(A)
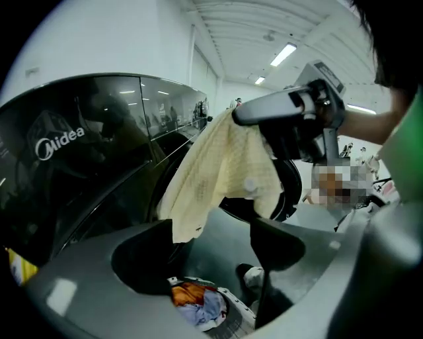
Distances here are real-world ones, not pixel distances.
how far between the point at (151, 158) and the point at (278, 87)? About 626.0 cm, straight-line.
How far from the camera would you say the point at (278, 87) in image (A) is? Approximately 348.5 cm.
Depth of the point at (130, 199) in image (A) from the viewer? Its depth is about 11.3 cm.
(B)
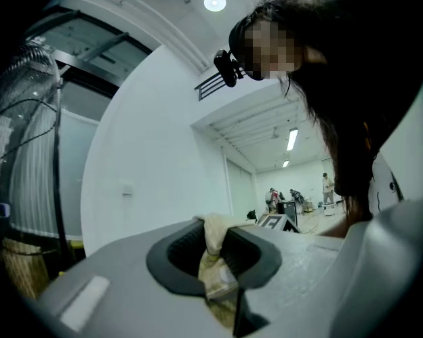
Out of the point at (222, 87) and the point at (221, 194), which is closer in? The point at (222, 87) is in front.
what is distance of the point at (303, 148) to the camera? I'd estimate 314.3 cm.
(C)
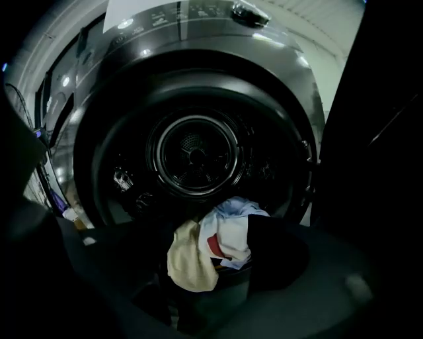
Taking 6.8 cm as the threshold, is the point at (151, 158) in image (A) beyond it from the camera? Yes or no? Yes
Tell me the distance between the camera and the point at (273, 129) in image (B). I'd estimate 220.3 cm.
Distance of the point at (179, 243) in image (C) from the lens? Around 22.2 cm.
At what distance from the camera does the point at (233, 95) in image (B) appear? It's about 126.1 cm away.
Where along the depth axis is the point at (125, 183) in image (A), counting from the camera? I'd say 10.2 cm.
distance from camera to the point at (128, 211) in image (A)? It's 11.2 cm away.
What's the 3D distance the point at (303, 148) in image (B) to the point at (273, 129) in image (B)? ~225.0 cm
